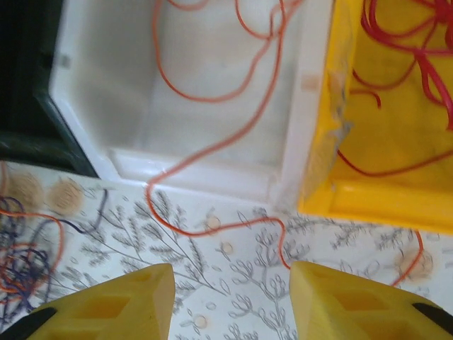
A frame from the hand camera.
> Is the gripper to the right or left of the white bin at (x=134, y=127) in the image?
right
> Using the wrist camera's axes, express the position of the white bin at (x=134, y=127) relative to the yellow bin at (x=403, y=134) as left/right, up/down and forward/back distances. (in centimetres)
left by 17.1, up by 0.6, forward by 1.6
